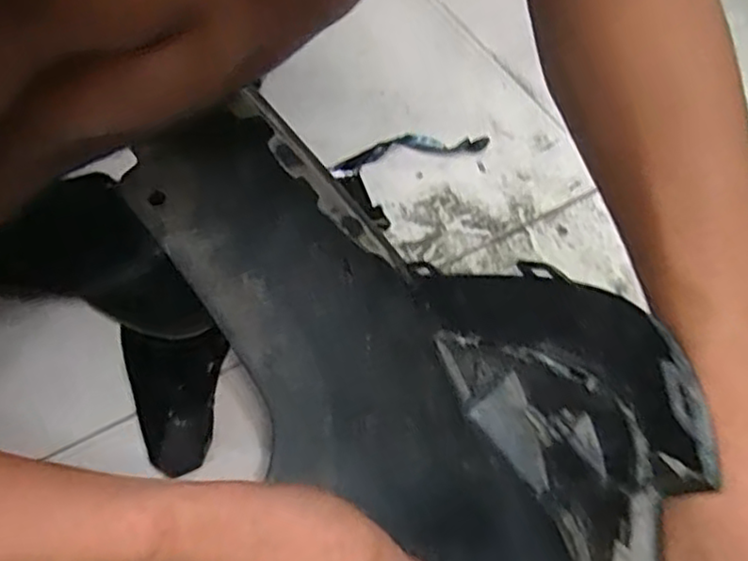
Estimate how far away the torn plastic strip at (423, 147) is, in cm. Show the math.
Edges: (328, 170), (490, 139)
True span ≈ 15.8 cm
Apparent span = √((490 − 328)² + (170 − 139)²) = 165 px
Focal length ≈ 690 px
Distance = focal length × true span ÷ apparent span = 690 × 15.8 ÷ 165 = 66.1 cm
